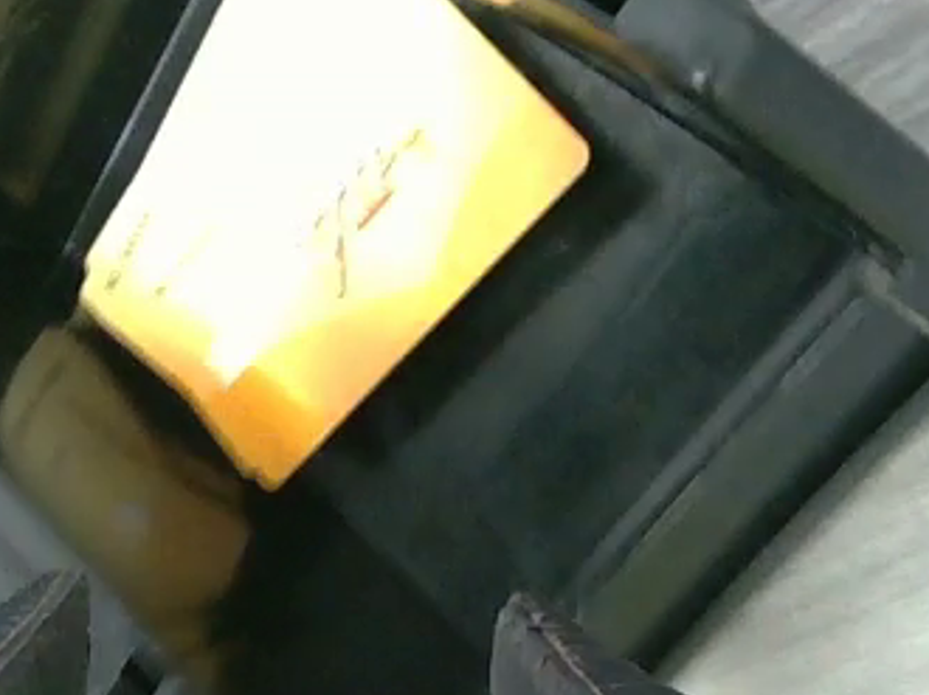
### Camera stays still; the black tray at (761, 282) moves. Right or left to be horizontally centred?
left

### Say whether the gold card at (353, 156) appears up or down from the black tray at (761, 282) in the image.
up

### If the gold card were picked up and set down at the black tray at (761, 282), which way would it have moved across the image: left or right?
right

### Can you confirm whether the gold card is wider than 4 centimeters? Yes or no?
yes

